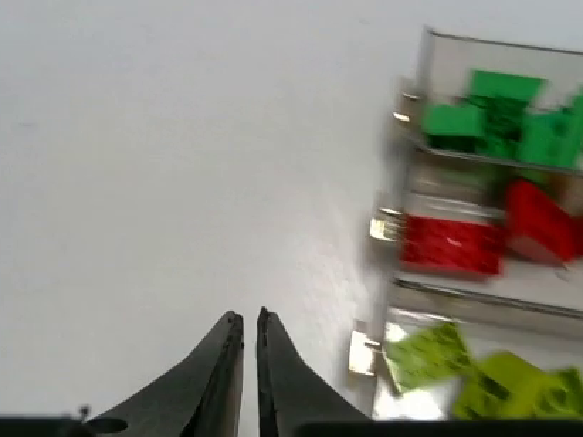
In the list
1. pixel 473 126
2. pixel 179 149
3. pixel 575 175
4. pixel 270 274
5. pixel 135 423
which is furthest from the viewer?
pixel 179 149

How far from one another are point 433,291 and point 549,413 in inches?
3.77

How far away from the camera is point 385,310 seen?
35.1cm

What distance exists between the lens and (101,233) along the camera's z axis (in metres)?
0.379

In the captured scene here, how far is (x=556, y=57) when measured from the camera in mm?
345

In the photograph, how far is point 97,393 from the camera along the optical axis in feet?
1.120

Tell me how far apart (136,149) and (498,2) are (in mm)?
288

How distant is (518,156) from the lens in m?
0.337

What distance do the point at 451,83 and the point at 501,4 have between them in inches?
3.53

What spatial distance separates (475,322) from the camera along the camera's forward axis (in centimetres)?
34.6

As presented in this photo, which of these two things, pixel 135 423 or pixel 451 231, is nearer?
pixel 135 423

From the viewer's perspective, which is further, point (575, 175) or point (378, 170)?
point (378, 170)

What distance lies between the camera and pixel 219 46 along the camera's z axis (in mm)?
427

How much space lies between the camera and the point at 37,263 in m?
0.374

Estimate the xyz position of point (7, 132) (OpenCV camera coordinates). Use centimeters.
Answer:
(-21.1, -6.3, 41.0)

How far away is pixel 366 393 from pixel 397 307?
5.8 cm

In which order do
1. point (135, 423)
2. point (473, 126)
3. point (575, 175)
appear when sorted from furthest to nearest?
point (473, 126), point (575, 175), point (135, 423)

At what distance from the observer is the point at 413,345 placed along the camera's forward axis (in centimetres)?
32.4

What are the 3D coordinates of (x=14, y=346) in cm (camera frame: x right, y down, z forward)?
(-18.3, 8.5, 35.4)

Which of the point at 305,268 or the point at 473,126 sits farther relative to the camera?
the point at 305,268

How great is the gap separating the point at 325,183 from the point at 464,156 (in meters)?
0.098

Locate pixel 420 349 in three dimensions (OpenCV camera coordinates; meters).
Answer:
(0.075, 0.077, 0.321)

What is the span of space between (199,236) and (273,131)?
9.2 cm
